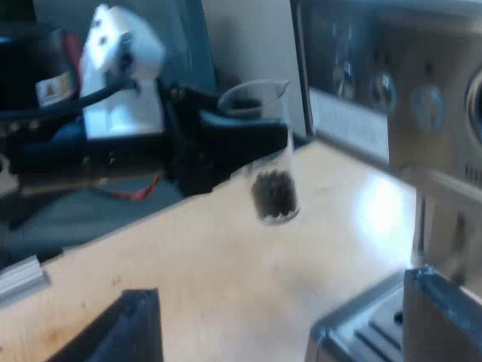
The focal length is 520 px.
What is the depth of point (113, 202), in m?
1.259
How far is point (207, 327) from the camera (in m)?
0.535
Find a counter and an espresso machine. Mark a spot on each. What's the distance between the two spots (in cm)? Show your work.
Counter: pixel (210, 276), depth ≈ 60.3 cm
Espresso machine: pixel (470, 117), depth ≈ 21.8 cm
Difference in the image plane ≈ 20.0 cm
Depth difference = 60.3 − 21.8 = 38.5 cm
Distance = √(difference in the image plane² + depth difference²) = √(20.0² + 38.5²) = 43.4 cm
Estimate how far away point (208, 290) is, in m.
0.584
